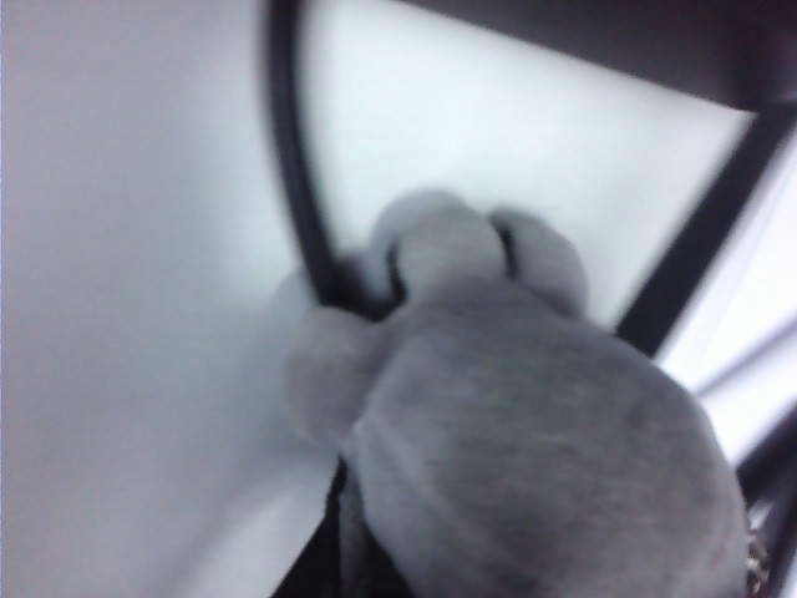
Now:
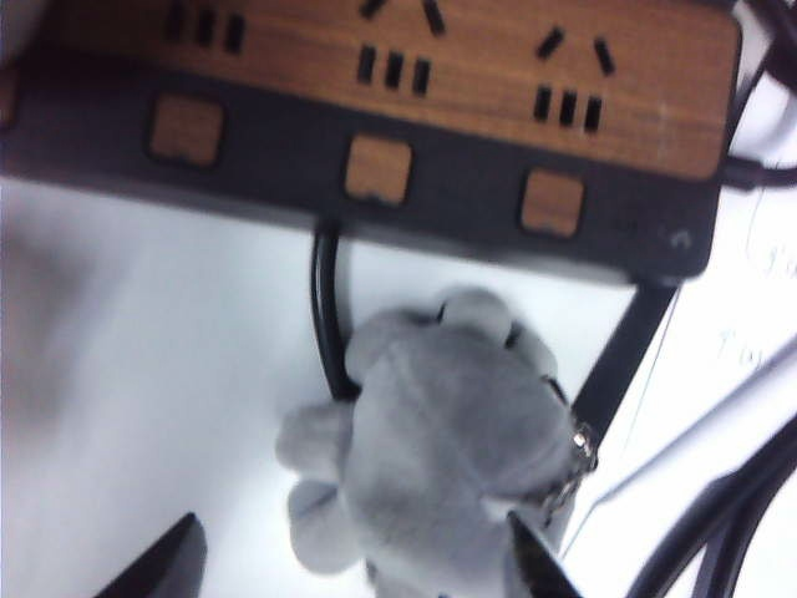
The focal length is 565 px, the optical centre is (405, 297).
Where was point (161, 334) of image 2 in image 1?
[21, 131]
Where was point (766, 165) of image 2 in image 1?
out of view
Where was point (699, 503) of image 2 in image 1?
[779, 429]
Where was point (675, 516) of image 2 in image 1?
[749, 443]
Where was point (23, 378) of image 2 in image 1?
out of view
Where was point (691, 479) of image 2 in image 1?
[776, 397]
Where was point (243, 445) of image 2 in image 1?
[164, 321]
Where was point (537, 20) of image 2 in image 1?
out of view
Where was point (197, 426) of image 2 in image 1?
[88, 288]
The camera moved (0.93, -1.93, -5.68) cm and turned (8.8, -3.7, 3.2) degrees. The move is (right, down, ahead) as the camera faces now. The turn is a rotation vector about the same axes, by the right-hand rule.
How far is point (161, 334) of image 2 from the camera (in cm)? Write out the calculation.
Match in image 1: (21, 131)
Lens distortion: small
With the camera's turn undone = (21, 131) rotated by (-8.8, 3.7, -3.2) degrees = (76, 245)
Disparity in y = 245 - 334 = -89 px
Pixels from centre = 245 - 297 = -52 px
Depth = (focal length × move down - pixels from centre × move ahead) / disparity = (565 × (-1.93) - (-52) × (-5.68)) / (-89) = (-1090.45 - 295.36) / (-89) = -1385.81 / (-89) = 15.6 cm
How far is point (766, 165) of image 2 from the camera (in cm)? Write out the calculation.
Match in image 1: out of view, so can't triangulate
Estimated depth ≈ 16.0 cm
